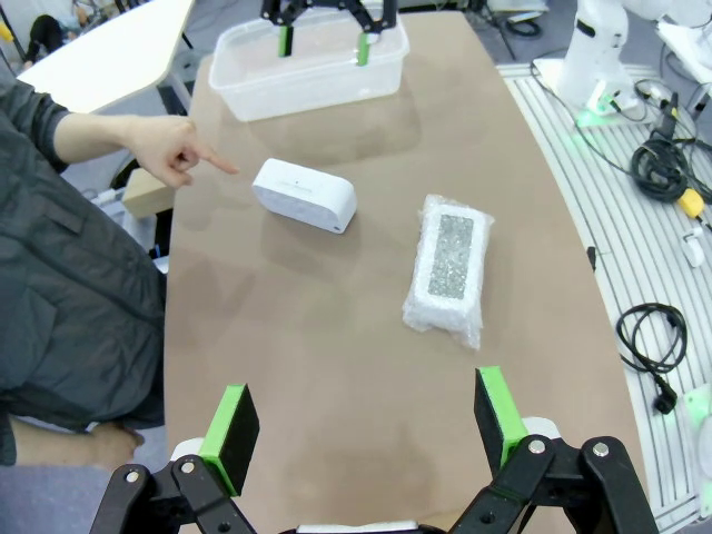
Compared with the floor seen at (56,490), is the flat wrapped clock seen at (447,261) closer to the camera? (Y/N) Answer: Y.
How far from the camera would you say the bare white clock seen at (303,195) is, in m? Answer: It's about 0.500 meters away.
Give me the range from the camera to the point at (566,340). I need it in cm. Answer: That's 45.9 centimeters.
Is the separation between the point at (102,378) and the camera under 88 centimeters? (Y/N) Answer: Y.
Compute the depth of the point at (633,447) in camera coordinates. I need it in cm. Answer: It's 38.9 centimeters away.
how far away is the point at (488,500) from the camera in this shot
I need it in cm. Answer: It's about 7.9 centimeters away.
